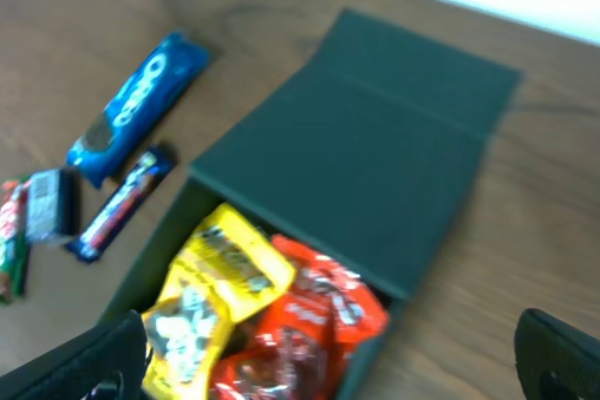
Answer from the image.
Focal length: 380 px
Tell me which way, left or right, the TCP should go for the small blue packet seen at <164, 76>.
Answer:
left
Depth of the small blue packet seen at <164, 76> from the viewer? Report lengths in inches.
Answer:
15.7
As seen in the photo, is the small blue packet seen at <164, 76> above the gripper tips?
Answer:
yes
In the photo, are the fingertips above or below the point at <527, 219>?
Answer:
below
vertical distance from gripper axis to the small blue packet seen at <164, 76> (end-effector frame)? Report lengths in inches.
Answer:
up by 0.9
